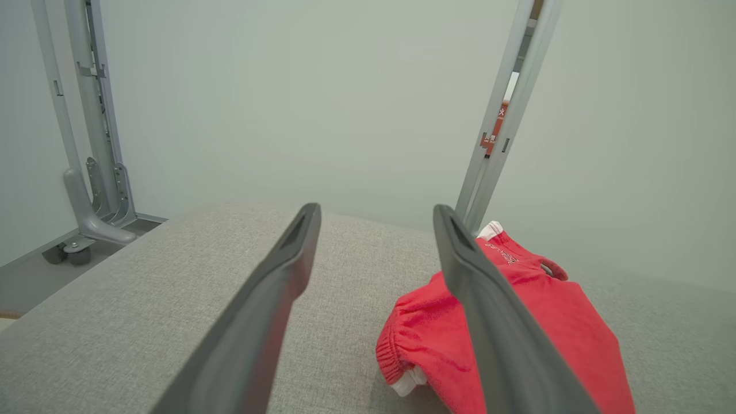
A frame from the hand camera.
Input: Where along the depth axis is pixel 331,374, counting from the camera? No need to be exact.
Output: Approx. 23 cm
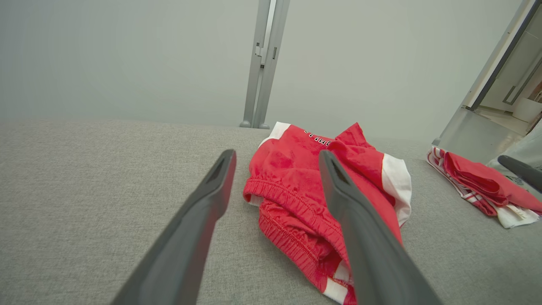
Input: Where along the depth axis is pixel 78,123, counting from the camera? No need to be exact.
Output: Approx. 34 cm
